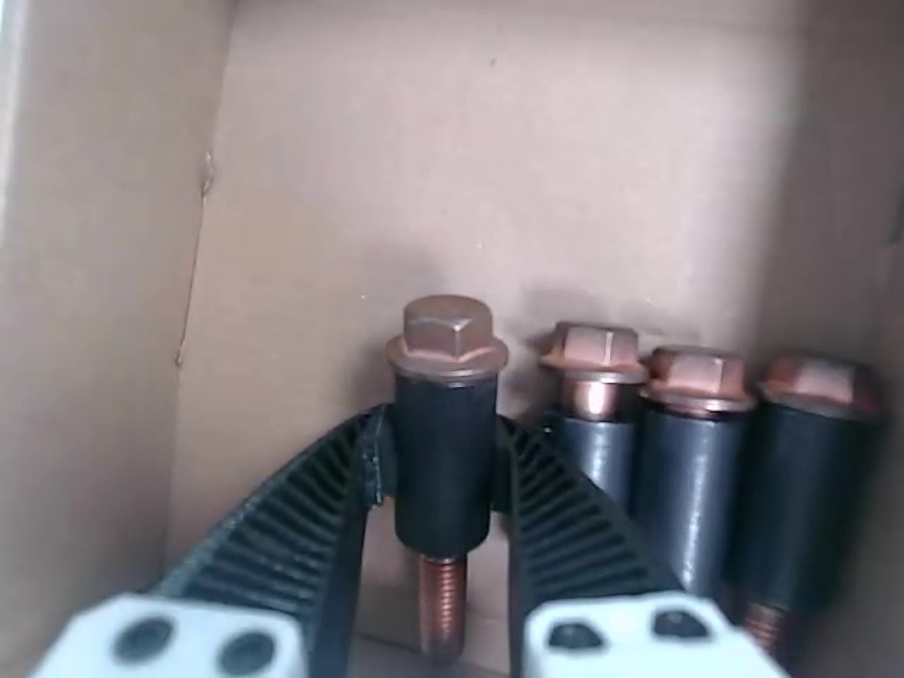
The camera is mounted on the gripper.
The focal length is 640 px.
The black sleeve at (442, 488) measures 1.9 centimeters across.
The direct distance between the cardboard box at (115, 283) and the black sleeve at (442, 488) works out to 7.9 centimeters.
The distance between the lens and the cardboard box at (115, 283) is 13.1 centimeters.
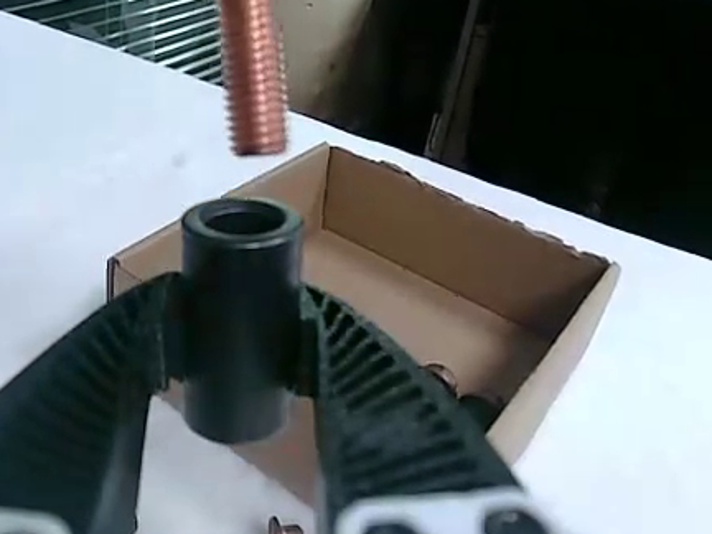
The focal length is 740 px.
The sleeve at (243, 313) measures 2.0 centimeters across.
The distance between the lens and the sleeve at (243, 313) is 12.2 centimeters.
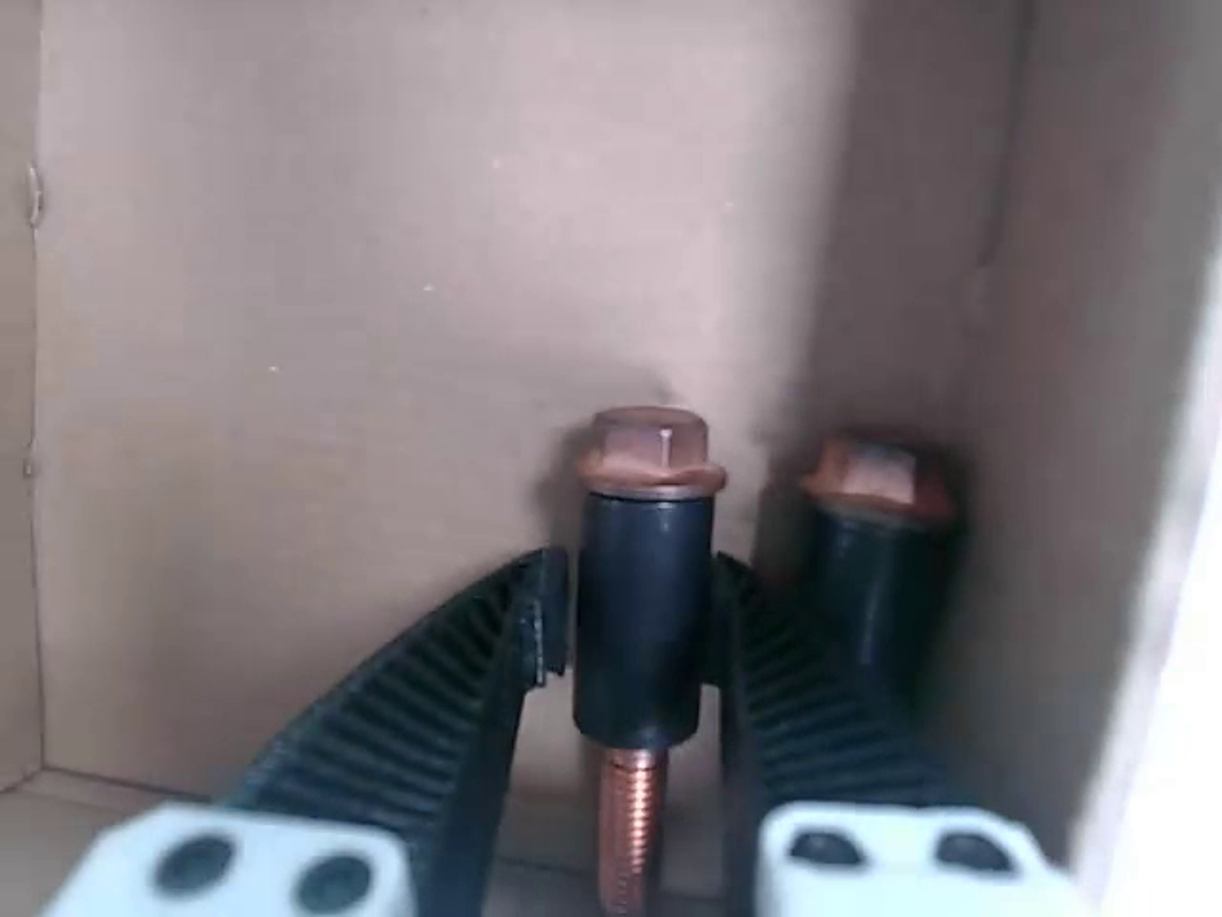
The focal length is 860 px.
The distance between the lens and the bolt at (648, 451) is 11.4 centimeters.
